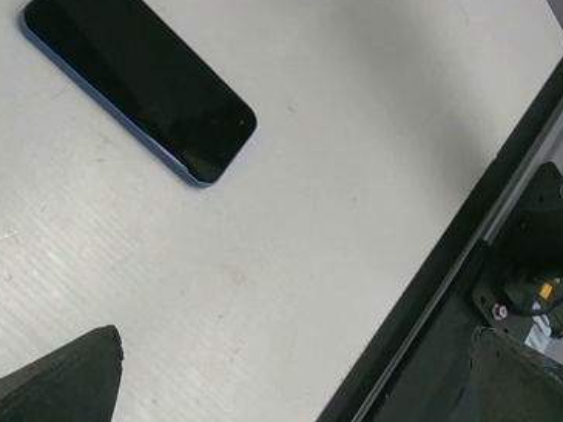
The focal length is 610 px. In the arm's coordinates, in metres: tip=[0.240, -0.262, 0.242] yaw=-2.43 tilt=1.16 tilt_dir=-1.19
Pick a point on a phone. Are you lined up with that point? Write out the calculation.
Phone: at (87, 22)
Where the gripper would land, going straight down: (55, 356)
Offset right in the picture: about 0.002 m
Offset up in the picture: about 0.195 m
Picture right, in the arm's axes = (cos(yaw), sin(yaw)) = (cos(-2.43), sin(-2.43)) = (-0.757, -0.653)
Picture up, in the arm's axes = (-sin(yaw), cos(yaw)) = (0.653, -0.757)
Move = offset right * picture right + offset up * picture up = 0.002 * (-0.757, -0.653) + 0.195 * (0.653, -0.757) = (0.126, -0.149) m
New position = tip + move = (0.240, -0.262) + (0.126, -0.149) = (0.366, -0.411) m
Length of the move = sqrt(0.126^2 + (-0.149)^2) = 0.195 m
Lined up (within 0.02 m)? 0.195 >= 0.02, so no
